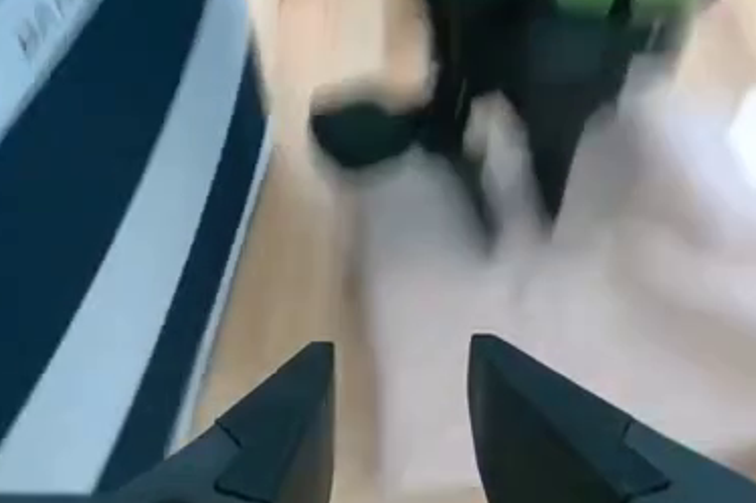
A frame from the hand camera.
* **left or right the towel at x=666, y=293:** right
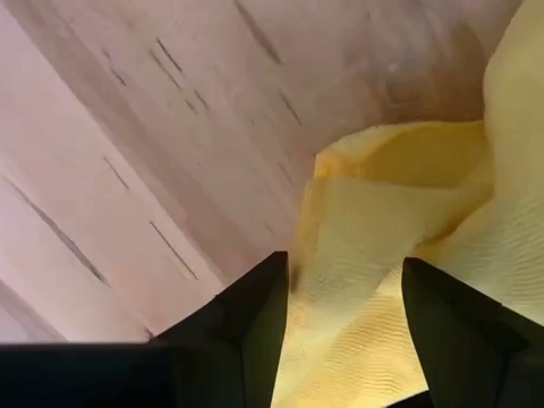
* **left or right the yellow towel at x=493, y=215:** right
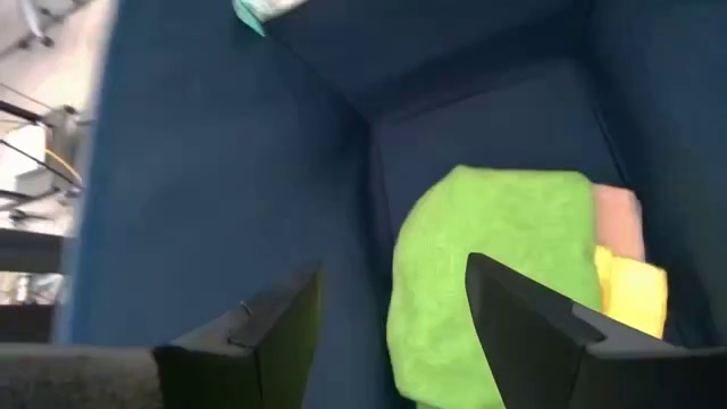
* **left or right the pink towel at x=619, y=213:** right
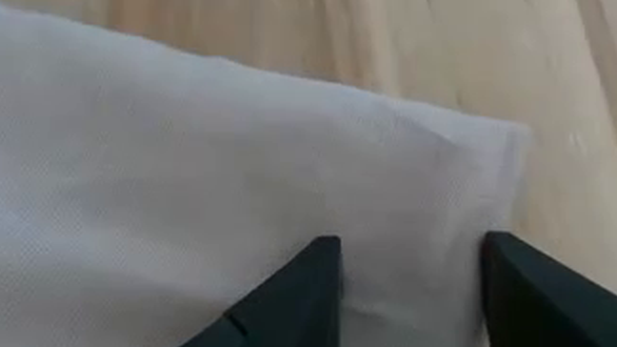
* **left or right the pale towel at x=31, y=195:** left
